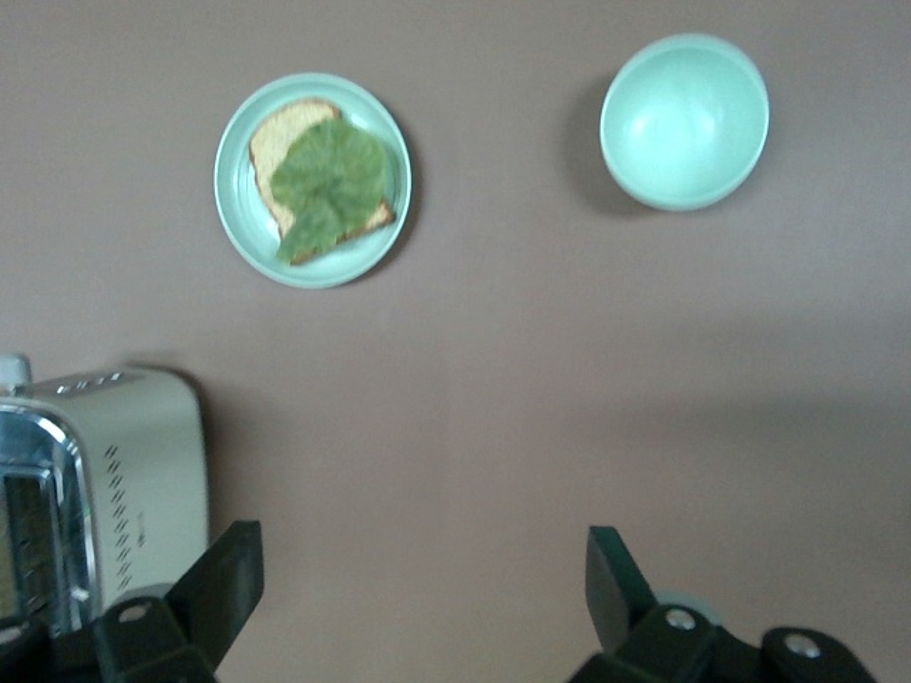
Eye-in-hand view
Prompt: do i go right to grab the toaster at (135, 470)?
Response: No

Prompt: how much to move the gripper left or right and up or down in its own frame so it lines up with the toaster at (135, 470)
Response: 280 mm to the left, then 76 mm down

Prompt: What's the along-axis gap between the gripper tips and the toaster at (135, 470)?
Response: 320 mm

